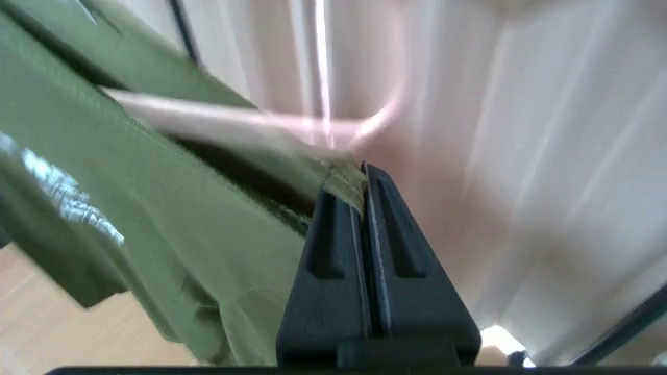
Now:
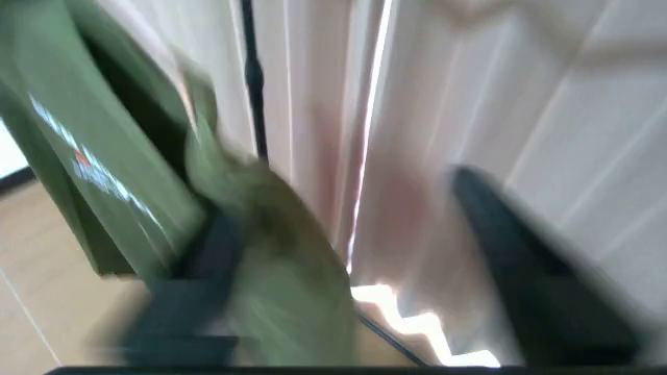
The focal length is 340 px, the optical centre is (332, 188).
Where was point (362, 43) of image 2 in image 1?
[298, 33]
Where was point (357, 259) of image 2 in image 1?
hidden
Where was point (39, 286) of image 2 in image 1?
[28, 348]
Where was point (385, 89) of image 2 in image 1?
[331, 75]
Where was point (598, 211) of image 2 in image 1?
[561, 156]
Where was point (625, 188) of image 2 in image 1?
[580, 125]
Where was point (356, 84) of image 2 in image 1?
[304, 77]
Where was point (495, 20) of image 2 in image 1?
out of view
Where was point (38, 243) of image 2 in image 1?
[22, 303]
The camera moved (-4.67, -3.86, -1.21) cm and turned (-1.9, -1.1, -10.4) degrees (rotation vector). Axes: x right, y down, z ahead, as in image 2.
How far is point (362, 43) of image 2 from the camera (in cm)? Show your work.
Same point in image 1: (298, 33)
Lens distortion: small
With the camera's turn undone = (298, 33) rotated by (1.9, 1.1, 10.4) degrees = (334, 16)
Disparity in x = 334 - 362 = -28 px
Pixels from centre = 334 - 332 = 2 px
Depth = (focal length × move right - pixels from centre × move ahead) / disparity = (340 × (-4.67) - 2 × (-1.21)) / (-28) = (-1587.8 - (-2.42)) / (-28) = -1585.38 / (-28) = 56.6 cm
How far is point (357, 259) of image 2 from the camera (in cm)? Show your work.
Same point in image 1: hidden, so can't triangulate
Depth ≈ 107.0 cm
